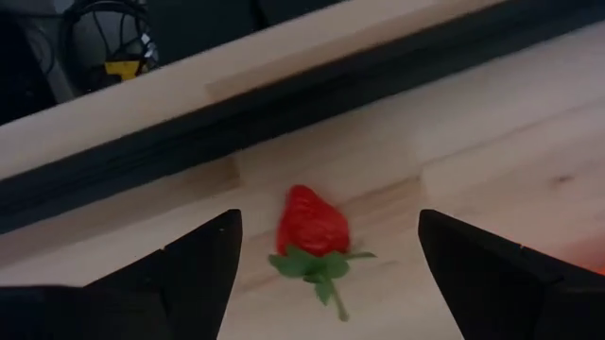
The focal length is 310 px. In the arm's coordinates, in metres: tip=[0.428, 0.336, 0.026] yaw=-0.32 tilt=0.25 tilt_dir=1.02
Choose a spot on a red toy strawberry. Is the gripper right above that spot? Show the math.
Red toy strawberry: at (312, 225)
Spot straight below the gripper: (330, 221)
Error right in the image ≈ -0.007 m
Error up in the image ≈ -0.002 m
Image right, in the arm's axes = (cos(yaw), sin(yaw)) = (cos(-0.32), sin(-0.32)) = (0.949, -0.315)
Image up, in the arm's axes = (-sin(yaw), cos(yaw)) = (0.315, 0.949)
Move = error right × image right + error up × image up = -0.007 × (0.949, -0.315) + (-0.002) × (0.315, 0.949) = (-0.007, 0.000) m
Goal = tip + move = (0.428, 0.336) + (-0.007, 0.000) = (0.421, 0.336) m
Distance to move = √((-0.007)² + 0.000²) = 0.007 m
Lined up (within 0.02 m)? 0.007 < 0.02, so yes
